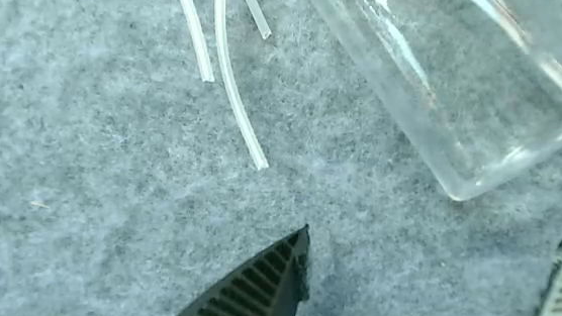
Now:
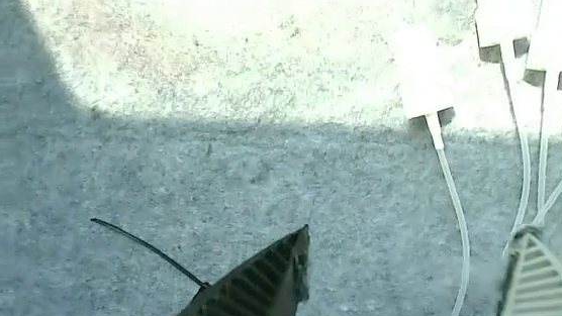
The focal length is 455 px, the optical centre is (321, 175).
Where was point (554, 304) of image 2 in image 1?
on the gripper
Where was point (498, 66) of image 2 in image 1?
out of view
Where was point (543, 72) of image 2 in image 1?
out of view
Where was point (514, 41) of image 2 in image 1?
out of view
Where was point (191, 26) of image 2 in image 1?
out of view
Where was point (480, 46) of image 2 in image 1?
out of view
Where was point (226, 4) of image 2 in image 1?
out of view
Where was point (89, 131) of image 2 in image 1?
out of view
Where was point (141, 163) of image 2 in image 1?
out of view
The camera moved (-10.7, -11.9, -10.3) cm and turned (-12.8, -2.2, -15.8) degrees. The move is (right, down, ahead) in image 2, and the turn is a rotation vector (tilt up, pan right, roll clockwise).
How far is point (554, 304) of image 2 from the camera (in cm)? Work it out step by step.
Same point in image 1: it moves with the camera, so can't triangulate
Estimated depth ≈ 9.6 cm
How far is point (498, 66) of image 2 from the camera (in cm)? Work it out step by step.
Same point in image 1: out of view, so can't triangulate
Estimated depth ≈ 22.2 cm
